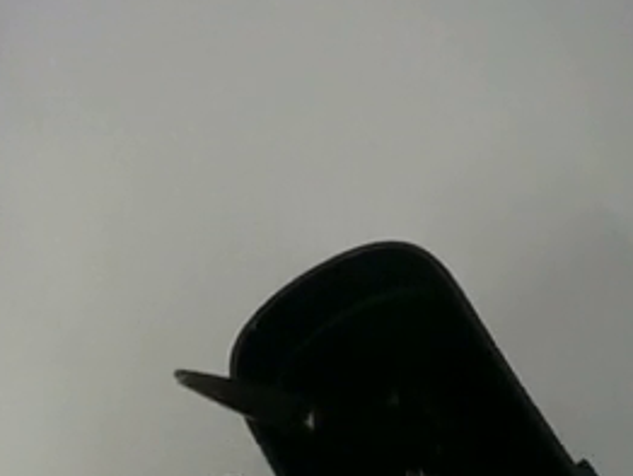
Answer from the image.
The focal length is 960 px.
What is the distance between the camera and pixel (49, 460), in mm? approx. 316 millimeters
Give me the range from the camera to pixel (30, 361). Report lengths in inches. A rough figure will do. approx. 13 inches
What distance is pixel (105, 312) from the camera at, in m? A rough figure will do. approx. 0.33 meters
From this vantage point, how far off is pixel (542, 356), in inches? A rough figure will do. approx. 11 inches
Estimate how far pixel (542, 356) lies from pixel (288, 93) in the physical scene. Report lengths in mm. approx. 134 millimeters
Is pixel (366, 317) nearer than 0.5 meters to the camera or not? yes
